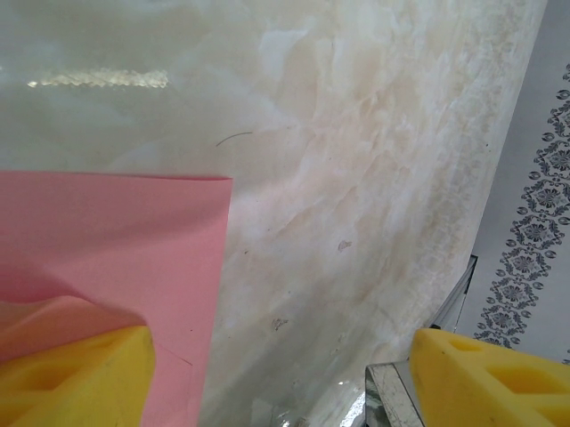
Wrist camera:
> is the point at [529, 375] closer than 14 cm to the camera
True or false?
True
> Compare the depth of the point at [483, 151] and the point at [424, 341]. Which is farther?
The point at [483, 151]
> distance from the point at [346, 263] to the point at [483, 151]?
29 cm
